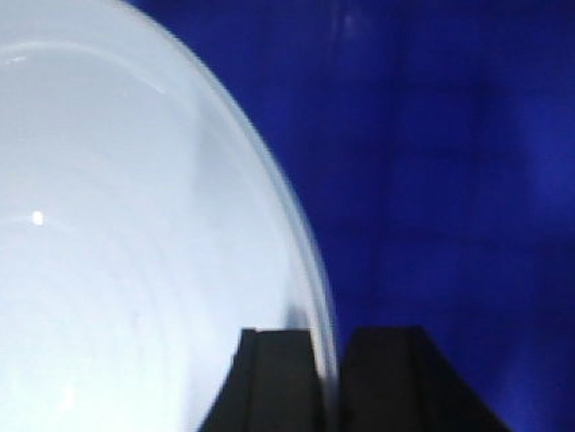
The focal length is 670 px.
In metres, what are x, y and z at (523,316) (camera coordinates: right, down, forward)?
(0.087, 0.037, 0.245)

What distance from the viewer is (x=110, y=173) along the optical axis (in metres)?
0.144

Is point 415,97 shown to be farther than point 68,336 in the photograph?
Yes

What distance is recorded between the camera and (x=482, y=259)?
0.826 feet

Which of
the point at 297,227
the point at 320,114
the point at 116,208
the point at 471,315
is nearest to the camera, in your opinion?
the point at 297,227

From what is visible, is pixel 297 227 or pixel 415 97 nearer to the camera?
pixel 297 227

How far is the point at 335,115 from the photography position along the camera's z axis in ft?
0.912

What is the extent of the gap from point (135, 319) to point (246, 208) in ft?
0.125

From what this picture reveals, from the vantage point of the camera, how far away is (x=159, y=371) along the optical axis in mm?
142

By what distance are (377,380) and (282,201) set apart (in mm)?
40

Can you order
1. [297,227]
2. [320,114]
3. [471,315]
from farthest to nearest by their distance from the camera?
[320,114], [471,315], [297,227]

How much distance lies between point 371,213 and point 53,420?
0.488 feet

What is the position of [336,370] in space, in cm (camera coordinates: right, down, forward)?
(0.7, 2.3, 9.8)

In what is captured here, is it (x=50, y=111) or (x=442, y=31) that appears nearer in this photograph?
(x=50, y=111)

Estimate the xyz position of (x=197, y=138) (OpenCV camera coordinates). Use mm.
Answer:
(-17, -15, 129)

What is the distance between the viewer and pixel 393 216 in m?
0.264

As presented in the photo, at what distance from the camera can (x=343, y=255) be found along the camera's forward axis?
26.6 centimetres

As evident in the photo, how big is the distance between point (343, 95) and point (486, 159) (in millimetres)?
65

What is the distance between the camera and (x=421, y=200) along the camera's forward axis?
26.2cm

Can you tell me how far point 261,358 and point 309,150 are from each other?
18.4 cm

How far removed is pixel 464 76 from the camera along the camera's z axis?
26.5cm

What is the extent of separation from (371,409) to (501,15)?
21.9cm

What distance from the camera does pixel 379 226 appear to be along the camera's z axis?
26.5cm
